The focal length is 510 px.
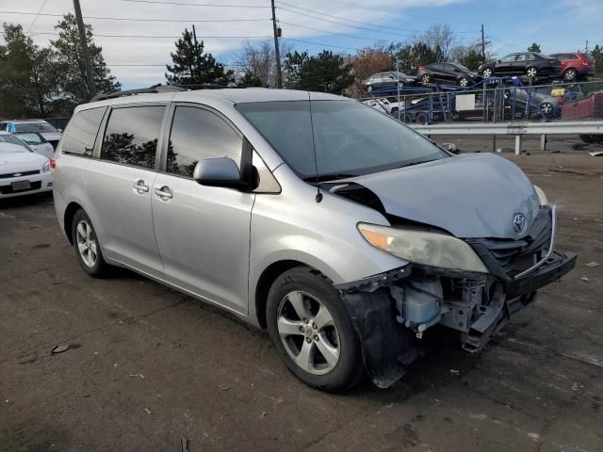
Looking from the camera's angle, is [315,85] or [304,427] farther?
[315,85]

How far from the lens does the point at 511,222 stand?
118 inches

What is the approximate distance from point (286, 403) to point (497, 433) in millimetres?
1162

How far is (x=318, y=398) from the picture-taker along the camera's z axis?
3020 millimetres

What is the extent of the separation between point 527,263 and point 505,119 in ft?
49.7

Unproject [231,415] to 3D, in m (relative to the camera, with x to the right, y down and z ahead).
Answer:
(-0.40, 1.08, 2.89)

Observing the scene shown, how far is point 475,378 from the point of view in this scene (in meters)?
3.18

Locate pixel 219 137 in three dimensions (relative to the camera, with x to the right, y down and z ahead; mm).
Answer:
(-582, -628, 3580)

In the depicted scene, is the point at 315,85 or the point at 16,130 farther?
the point at 315,85

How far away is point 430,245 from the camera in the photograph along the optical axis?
2.70m

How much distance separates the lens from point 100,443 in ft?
8.91

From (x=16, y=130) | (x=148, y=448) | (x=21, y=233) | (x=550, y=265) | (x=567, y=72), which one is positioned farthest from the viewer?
(x=567, y=72)

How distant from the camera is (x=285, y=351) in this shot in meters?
3.21

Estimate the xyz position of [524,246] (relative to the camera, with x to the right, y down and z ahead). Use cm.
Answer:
(132, 12, 300)

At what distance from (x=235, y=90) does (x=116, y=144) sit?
4.33 ft

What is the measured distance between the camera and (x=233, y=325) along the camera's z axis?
4.08m

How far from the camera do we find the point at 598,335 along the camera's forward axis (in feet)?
12.0

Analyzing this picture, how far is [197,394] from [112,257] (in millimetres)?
2149

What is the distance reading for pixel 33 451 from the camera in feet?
8.77

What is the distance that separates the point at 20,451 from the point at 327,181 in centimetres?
228

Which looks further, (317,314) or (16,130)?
(16,130)

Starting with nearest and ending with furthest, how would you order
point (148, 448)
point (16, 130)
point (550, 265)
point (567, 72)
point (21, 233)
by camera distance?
point (148, 448) < point (550, 265) < point (21, 233) < point (16, 130) < point (567, 72)

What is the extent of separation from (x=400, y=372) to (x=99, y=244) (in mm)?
3364
